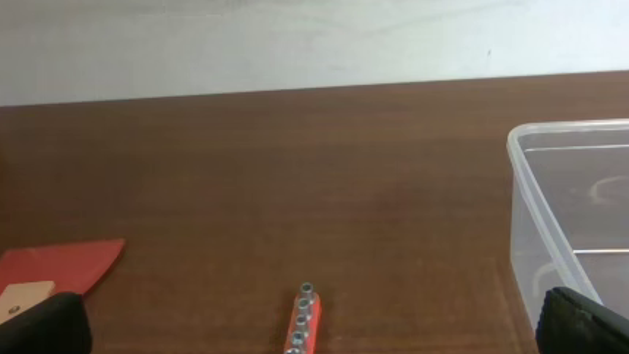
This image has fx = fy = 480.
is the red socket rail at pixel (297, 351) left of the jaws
Yep
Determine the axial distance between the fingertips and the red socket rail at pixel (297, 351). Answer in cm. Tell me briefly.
11.4 cm from the fingertips.
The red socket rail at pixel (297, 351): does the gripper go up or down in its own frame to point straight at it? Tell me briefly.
It's down in the gripper's frame.
